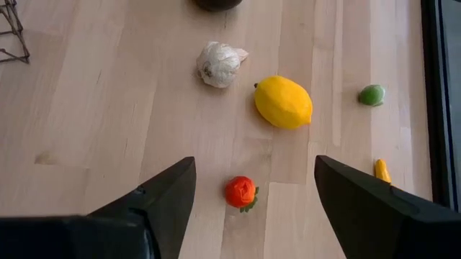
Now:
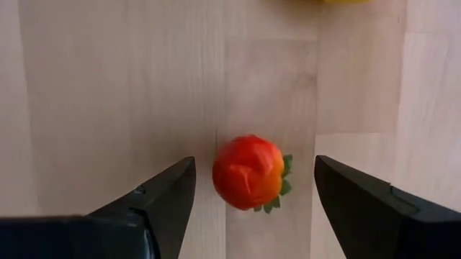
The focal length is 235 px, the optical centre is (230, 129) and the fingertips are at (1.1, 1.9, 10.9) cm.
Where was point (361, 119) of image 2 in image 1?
[290, 177]
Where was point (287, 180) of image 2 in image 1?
[256, 196]
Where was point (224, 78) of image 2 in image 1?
[232, 150]
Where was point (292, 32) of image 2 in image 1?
[261, 135]
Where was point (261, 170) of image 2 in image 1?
[246, 189]
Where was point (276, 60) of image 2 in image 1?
[254, 146]
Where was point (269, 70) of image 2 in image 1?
[251, 150]
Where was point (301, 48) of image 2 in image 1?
[265, 142]
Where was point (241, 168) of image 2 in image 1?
[239, 187]
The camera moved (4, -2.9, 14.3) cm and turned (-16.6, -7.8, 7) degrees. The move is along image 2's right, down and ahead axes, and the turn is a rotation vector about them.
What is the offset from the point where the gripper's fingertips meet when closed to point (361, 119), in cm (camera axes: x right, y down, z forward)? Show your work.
In image 1: (290, 177)
Lens distortion: small
With the camera's turn undone = (290, 177) rotated by (16.6, 7.8, -7) degrees = (326, 99)
Parallax in x = 326 - 361 = -35 px
Pixels from centre = 326 - 230 = 96 px
Depth = (focal length * move right - pixels from centre * move ahead) / parallax = (235 * 4 - 96 * 14.3) / (-35) = (940 - 1372.8) / (-35) = -432.8 / (-35) = 12.4 cm
Right of the camera = (x - centre x) * depth / focal length = (361 - 230) * 12.4 / 235 = 6.9 cm
Down from the camera = (y - centre y) * depth / focal length = (119 - 129) * 12.4 / 235 = -0.5 cm
From the fingertips = (right, down, depth) - fingertips = (6.9, -0.5, 12.4) - (1.1, 1.9, 10.9) = (5.8, -2.4, 1.5) cm
Between the fingers? no
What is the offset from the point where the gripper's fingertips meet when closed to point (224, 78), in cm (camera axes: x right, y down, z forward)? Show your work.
In image 1: (232, 150)
Lens distortion: small
With the camera's turn undone = (232, 150) rotated by (16.6, 7.8, -7) degrees = (263, 79)
Parallax in x = 263 - 224 = 39 px
Pixels from centre = 263 - 230 = 33 px
Depth = (focal length * move right - pixels from centre * move ahead) / parallax = (235 * 4 - 33 * 14.3) / 39 = (940 - 471.9) / 39 = 468.1 / 39 = 12.0 cm
Right of the camera = (x - centre x) * depth / focal length = (224 - 230) * 12.0 / 235 = -0.3 cm
Down from the camera = (y - centre y) * depth / focal length = (78 - 129) * 12.0 / 235 = -2.6 cm
From the fingertips = (right, down, depth) - fingertips = (-0.3, -2.6, 12.0) - (1.1, 1.9, 10.9) = (-1.4, -4.5, 1.1) cm
Between the fingers? no
